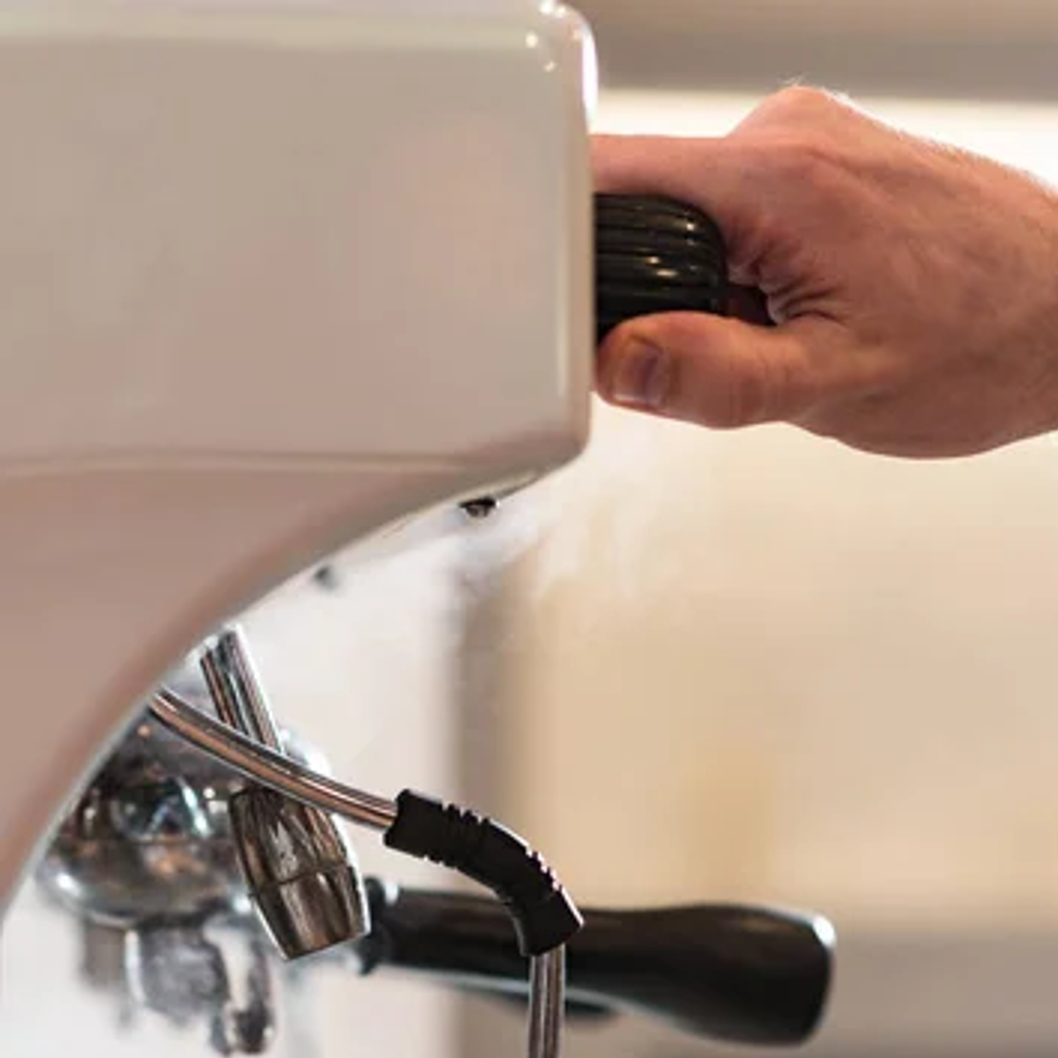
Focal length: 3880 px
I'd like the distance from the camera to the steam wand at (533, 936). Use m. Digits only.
1.05
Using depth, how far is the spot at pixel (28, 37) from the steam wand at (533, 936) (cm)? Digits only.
28
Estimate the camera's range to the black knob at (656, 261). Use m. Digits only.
0.99
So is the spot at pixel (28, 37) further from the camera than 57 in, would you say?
no
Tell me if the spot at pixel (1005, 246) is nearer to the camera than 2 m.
yes
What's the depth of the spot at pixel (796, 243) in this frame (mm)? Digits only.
1032
